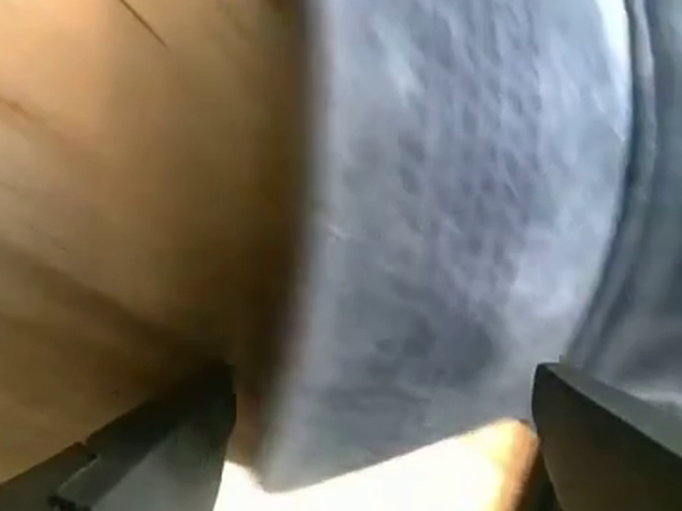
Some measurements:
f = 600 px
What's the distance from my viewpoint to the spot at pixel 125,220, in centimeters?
8.5 centimeters
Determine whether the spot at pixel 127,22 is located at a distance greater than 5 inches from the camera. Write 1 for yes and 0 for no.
0
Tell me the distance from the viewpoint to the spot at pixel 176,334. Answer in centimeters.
9.3 centimeters
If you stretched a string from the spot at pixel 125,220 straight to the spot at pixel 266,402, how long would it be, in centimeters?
4.3 centimeters
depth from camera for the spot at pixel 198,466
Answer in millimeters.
86 millimeters
